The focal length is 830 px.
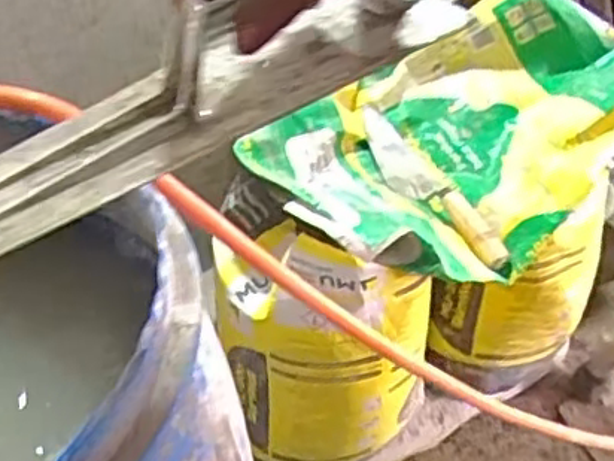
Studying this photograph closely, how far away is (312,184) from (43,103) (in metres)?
0.605

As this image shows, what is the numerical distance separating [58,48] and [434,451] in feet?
3.158

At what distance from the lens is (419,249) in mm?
1050

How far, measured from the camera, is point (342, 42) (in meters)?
0.459

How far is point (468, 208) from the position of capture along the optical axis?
3.937ft

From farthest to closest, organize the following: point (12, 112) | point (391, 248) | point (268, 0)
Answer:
point (391, 248), point (12, 112), point (268, 0)

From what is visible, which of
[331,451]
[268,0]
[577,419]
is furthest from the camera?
[577,419]

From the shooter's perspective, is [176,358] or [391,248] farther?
[391,248]

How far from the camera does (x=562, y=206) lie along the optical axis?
45.56 inches

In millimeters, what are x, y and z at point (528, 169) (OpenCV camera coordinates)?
(306, -87, 1208)

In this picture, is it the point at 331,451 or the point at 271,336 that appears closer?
the point at 271,336

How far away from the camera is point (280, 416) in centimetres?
123.9

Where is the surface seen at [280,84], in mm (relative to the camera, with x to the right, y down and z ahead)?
(-14, -77, 439)

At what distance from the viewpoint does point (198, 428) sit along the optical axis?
0.516 metres

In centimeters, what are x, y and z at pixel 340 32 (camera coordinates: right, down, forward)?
(1.9, -11.0, 46.3)

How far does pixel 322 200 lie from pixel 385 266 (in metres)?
0.111

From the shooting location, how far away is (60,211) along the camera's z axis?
39.9 centimetres

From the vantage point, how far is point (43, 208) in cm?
40.5

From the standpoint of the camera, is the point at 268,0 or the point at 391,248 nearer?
the point at 268,0

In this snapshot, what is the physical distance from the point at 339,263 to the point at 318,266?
0.099 feet

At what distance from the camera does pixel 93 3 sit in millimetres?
1395

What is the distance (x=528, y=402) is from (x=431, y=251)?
68.9 cm
